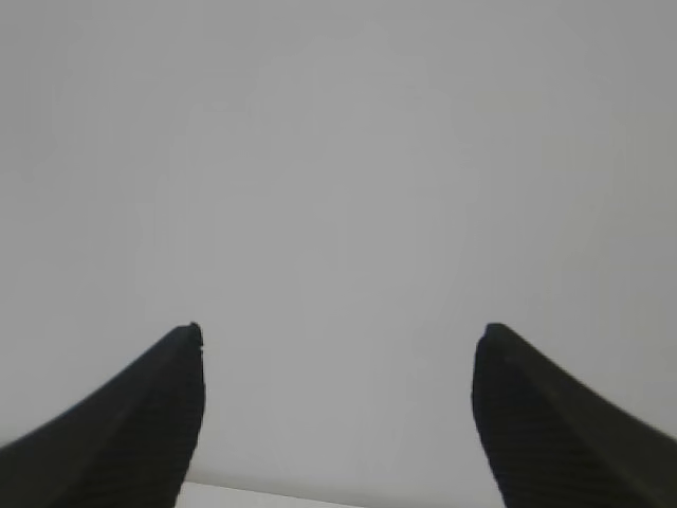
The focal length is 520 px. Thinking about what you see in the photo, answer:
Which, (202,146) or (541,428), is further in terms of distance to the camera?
(202,146)

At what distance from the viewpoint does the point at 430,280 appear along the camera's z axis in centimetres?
46.0

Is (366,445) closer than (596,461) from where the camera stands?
No

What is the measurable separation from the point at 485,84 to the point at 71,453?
0.399 meters

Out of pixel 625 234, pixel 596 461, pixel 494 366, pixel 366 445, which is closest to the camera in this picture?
pixel 596 461

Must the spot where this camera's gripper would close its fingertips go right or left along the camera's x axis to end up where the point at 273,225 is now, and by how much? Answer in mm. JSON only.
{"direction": "left", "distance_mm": 60}

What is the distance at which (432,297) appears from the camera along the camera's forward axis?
465mm

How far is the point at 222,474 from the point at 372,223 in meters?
0.331

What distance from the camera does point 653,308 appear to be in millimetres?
434

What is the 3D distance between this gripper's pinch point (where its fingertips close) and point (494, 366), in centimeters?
3.6

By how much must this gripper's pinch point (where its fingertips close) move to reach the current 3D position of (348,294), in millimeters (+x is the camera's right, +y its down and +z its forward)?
(8, 30, 355)

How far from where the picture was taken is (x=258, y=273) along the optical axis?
0.485 m

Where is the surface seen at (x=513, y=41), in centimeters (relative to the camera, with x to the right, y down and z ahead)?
(13.1, -14.7, 39.8)

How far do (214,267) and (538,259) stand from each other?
291mm

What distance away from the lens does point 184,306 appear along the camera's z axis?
0.511 metres

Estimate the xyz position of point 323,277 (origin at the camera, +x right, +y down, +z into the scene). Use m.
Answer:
(-0.016, 0.039, 0.475)

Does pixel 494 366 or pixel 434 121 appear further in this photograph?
pixel 434 121

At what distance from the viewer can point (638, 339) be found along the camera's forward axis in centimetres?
44.4

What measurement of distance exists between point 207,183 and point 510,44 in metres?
0.276

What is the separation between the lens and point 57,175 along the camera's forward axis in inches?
19.26

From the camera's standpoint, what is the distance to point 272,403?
0.531m

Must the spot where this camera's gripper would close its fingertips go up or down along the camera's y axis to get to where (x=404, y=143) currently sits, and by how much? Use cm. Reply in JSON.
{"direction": "up", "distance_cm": 10.2}

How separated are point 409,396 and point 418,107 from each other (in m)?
0.271

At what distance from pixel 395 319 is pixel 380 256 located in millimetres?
62

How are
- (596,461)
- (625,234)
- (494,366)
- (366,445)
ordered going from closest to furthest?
(596,461) → (494,366) → (625,234) → (366,445)

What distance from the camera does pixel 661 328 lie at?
17.23 inches

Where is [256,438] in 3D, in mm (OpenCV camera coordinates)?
(-89, 215, 550)
